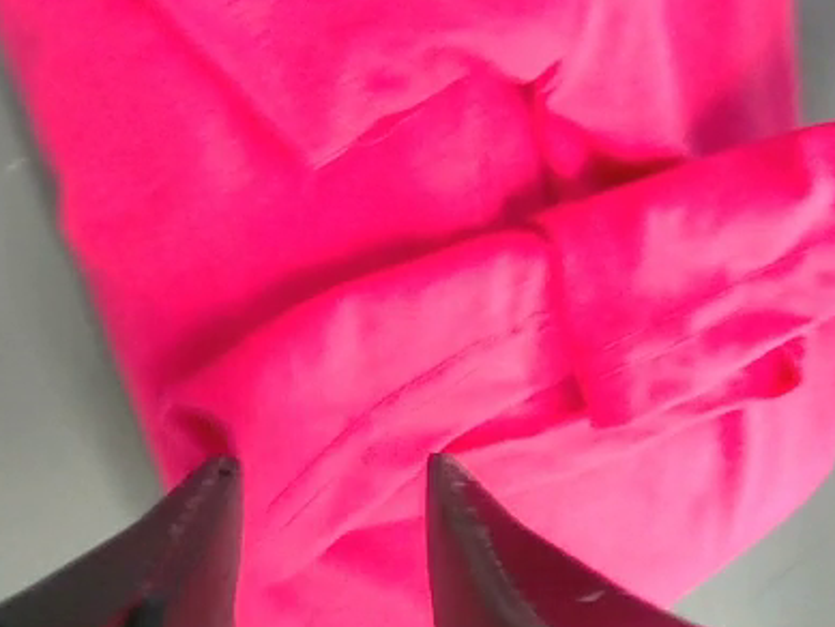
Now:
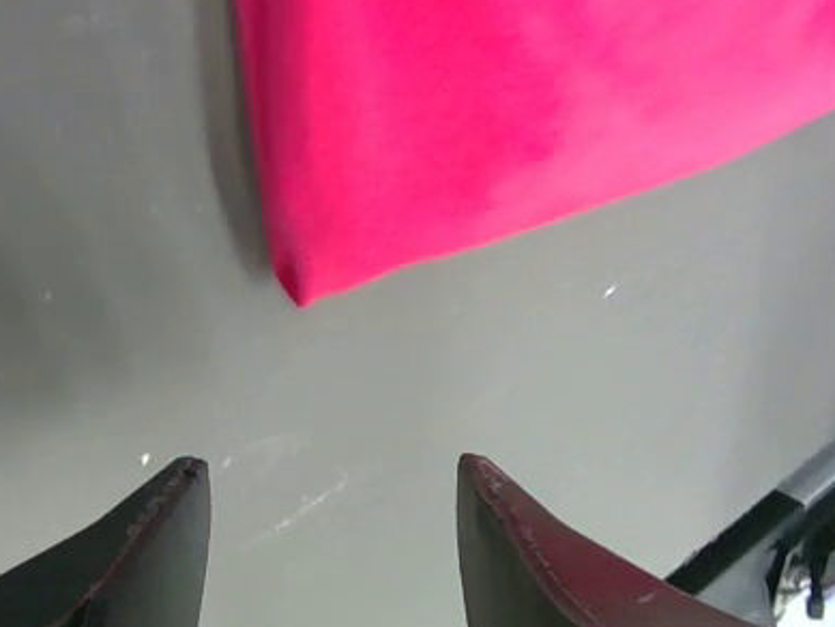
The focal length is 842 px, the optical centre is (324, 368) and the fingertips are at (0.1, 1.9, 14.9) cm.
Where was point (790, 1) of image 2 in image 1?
[657, 516]
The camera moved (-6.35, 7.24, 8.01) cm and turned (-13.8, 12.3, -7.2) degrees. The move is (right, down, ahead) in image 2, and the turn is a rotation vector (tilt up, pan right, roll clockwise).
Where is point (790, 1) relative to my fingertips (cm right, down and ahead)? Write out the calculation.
Match in image 1: (657, 516)
Lens distortion: small
Corrected for the turn = (657, 516) rotated by (13.8, -12.3, 7.2) degrees = (451, 336)
Disparity in x = 451 - 790 = -339 px
Pixels from centre = 451 - 324 = 127 px
Depth = (focal length * move right - pixels from centre * move ahead) / disparity = (842 * (-6.35) - 127 * 8.01) / (-339) = (-5346.7 - 1017.27) / (-339) = -6363.97 / (-339) = 18.8 cm
Right of the camera ≈ 10.6 cm
Down from the camera ≈ -8.3 cm
Offset = (right, down, depth) - fingertips = (10.6, -8.3, 18.8) - (0.1, 1.9, 14.9) = (10.5, -10.2, 3.9) cm
Between the fingers? no
